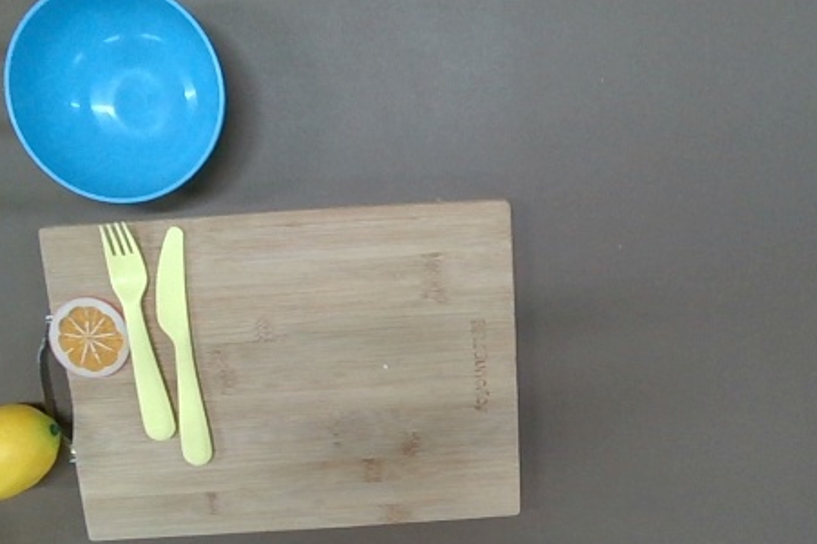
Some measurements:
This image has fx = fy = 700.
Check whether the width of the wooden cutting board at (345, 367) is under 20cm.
nope
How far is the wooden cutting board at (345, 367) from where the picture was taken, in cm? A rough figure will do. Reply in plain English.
The wooden cutting board at (345, 367) sits about 51cm away.
